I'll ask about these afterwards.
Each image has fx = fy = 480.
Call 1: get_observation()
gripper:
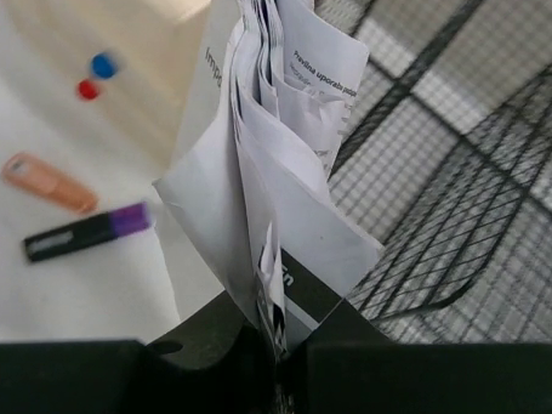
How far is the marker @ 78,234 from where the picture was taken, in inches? 17 inches
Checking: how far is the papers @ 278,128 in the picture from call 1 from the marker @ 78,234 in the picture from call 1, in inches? 15 inches
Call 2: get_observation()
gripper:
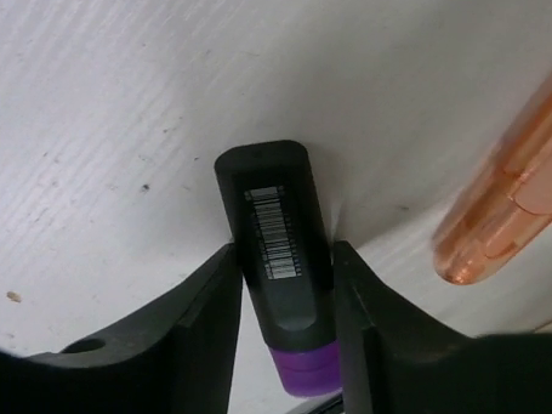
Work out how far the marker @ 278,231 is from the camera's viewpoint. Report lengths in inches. 5 inches
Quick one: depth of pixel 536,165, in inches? 5 inches
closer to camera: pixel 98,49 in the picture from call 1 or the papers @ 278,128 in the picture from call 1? the papers @ 278,128 in the picture from call 1
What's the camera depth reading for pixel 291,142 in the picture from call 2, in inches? 5 inches
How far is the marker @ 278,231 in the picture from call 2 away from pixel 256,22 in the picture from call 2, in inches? 2 inches
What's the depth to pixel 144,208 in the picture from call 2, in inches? 6 inches
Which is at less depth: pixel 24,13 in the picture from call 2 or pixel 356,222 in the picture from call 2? pixel 24,13 in the picture from call 2
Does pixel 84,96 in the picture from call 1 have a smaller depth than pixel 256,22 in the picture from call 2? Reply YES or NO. NO
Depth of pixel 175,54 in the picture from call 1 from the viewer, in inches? 11 inches
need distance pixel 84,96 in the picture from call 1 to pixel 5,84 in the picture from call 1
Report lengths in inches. 4 inches
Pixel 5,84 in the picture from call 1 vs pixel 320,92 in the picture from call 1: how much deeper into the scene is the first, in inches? 14 inches
